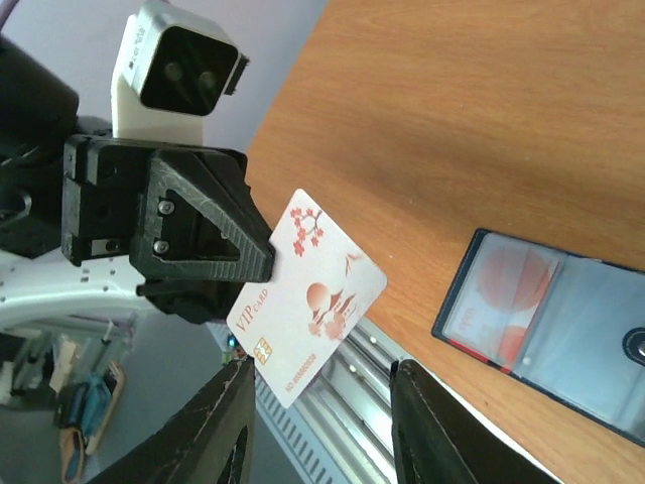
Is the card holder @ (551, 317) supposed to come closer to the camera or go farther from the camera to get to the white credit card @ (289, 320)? Closer
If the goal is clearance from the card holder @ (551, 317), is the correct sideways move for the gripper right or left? Left
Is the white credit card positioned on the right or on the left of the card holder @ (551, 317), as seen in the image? Left
